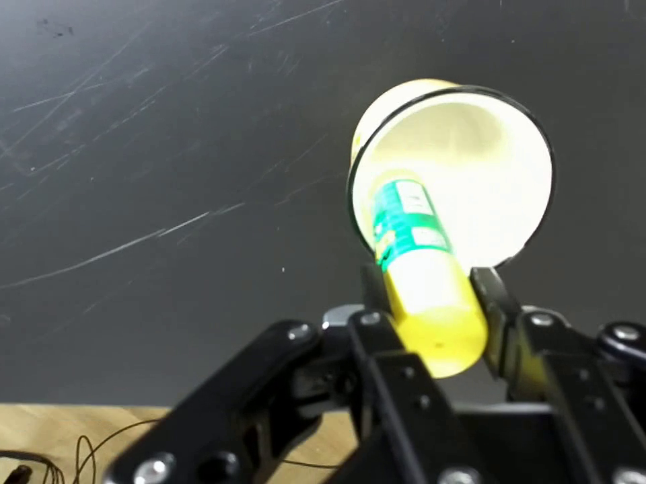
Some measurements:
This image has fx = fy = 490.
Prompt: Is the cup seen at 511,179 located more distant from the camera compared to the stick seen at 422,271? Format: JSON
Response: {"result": true}

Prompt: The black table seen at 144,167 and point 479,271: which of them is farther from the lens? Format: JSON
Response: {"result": "black table seen at 144,167"}

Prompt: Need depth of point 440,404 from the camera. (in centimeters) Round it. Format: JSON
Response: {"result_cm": 9}

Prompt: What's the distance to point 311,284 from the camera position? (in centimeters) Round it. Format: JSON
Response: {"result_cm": 35}

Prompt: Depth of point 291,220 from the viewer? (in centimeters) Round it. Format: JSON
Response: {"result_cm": 33}

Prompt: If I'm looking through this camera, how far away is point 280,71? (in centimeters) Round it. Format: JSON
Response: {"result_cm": 29}

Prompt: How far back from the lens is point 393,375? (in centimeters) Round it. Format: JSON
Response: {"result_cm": 10}

